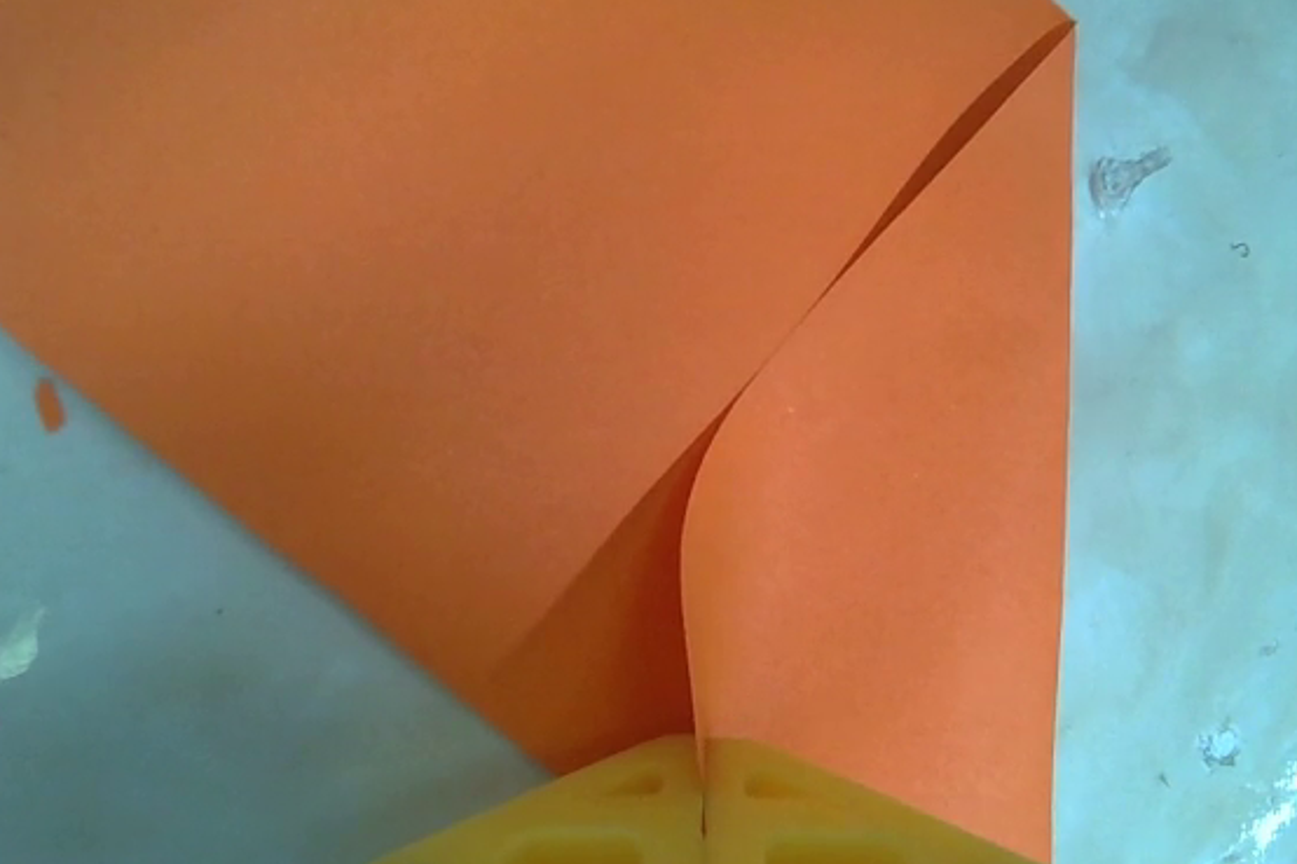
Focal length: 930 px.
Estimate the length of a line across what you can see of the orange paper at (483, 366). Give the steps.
Physical size ≈ 10.1 cm
Edges: (52, 366), (1061, 366)
Size in the image = 1061 - 52 = 1009 px
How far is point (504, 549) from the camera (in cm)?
8.4
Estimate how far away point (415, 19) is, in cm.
7.7
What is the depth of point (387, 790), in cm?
8.3
